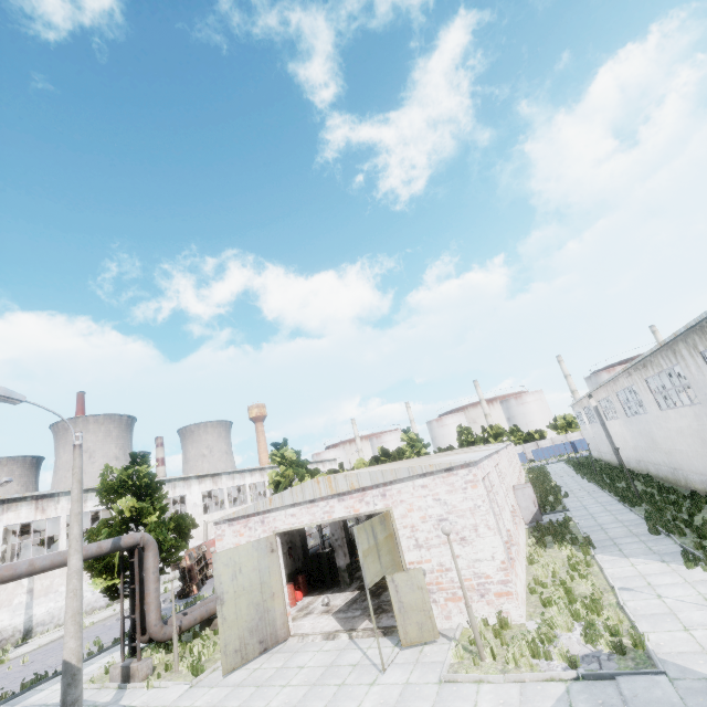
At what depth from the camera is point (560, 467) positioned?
5097cm

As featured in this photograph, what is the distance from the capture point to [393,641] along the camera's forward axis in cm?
1205

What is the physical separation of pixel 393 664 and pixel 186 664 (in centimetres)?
876

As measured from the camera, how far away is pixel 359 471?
15383mm

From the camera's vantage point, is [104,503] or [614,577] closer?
[614,577]

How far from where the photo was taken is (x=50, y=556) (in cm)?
1273

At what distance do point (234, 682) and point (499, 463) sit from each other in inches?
681

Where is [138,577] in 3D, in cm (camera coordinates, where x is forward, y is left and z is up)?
(1518, 923, -961)

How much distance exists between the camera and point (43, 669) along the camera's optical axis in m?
18.1

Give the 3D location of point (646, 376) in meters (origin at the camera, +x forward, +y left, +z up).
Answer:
(21.58, -17.90, -1.38)

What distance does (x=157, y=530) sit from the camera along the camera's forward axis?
18.0m

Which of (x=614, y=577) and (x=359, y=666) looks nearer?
(x=359, y=666)

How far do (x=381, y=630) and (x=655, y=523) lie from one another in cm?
1387

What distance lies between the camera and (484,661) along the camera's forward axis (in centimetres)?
966

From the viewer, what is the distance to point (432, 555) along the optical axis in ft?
41.5

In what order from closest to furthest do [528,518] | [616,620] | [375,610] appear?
[616,620], [375,610], [528,518]

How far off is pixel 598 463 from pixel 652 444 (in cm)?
2174

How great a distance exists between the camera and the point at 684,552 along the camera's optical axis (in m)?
13.0

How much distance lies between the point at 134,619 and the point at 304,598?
793 centimetres

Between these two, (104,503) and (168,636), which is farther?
(104,503)

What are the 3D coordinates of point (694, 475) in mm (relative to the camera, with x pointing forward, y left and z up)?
(20297, -19567, -7009)

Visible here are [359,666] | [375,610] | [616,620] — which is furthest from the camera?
[375,610]

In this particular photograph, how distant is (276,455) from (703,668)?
27.2 meters
